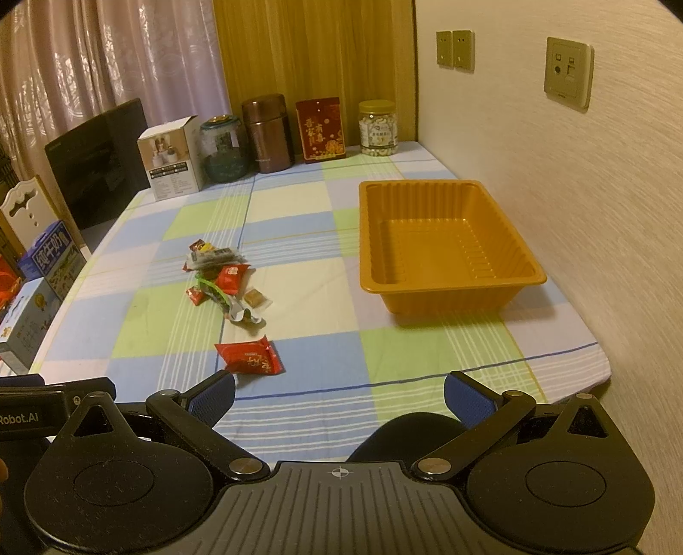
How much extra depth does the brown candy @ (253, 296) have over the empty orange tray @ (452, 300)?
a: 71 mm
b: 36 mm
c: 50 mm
a
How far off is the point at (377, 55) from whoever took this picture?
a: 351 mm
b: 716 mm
b
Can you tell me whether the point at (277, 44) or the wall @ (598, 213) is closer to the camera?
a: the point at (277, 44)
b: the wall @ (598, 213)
b
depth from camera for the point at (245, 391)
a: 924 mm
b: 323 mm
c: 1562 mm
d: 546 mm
b
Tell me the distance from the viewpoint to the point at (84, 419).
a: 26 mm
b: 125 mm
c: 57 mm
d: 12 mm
c
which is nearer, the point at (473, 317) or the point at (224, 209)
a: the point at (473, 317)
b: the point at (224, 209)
a
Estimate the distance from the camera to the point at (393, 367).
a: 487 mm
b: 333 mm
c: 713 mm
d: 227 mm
b
